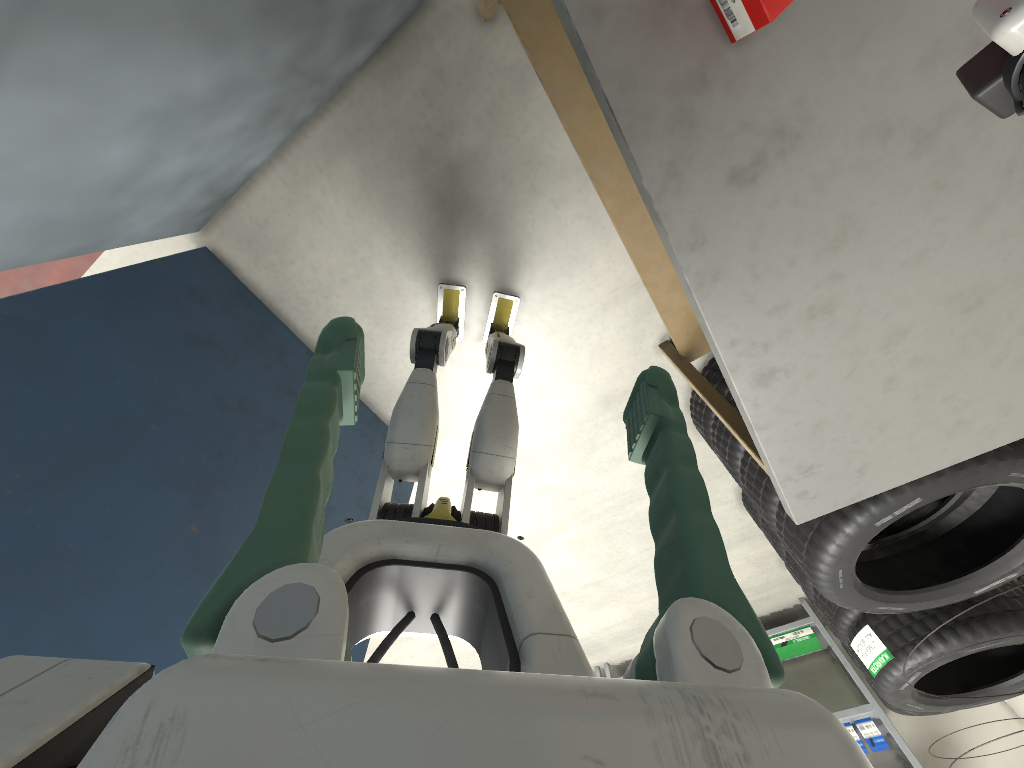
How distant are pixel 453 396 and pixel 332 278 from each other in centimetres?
66.2

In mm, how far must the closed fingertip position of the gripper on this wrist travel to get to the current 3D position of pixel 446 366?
1422

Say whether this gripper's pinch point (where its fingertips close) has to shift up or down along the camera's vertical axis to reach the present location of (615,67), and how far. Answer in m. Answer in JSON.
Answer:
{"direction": "up", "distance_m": 0.355}

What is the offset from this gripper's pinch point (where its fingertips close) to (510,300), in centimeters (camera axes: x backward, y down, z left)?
(-123.3, -31.1, 0.1)

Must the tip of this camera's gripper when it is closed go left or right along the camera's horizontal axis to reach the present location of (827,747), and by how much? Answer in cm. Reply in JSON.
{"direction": "right", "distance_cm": 4.7}

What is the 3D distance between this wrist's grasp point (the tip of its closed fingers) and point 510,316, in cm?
129.1

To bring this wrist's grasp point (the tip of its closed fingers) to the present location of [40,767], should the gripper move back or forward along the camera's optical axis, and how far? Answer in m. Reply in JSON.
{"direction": "forward", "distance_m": 0.074}

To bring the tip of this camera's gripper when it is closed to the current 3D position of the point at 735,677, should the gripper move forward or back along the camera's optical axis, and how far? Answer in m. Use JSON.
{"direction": "back", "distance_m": 0.112}

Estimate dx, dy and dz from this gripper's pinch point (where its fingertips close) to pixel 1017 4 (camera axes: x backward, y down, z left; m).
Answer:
(-0.021, -0.196, -0.273)

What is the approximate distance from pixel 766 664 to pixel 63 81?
0.969 m

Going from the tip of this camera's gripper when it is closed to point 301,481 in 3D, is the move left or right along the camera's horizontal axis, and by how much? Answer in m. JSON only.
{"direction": "left", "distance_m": 0.045}

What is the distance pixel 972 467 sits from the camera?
2.653ft

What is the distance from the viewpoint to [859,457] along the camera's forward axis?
72.6 centimetres

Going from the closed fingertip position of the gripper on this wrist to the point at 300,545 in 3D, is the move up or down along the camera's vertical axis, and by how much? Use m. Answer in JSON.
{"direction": "down", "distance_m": 0.038}

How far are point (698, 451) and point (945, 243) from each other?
1444 mm

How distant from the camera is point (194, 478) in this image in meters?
0.917

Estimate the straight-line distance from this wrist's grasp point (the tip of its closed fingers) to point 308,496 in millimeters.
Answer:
106

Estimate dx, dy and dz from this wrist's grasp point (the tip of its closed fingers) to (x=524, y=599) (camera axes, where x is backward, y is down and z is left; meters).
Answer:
(-0.304, 0.285, -0.021)

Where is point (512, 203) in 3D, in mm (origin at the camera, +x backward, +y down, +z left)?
(-1265, -616, -2)

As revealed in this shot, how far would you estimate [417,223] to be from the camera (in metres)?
1.291
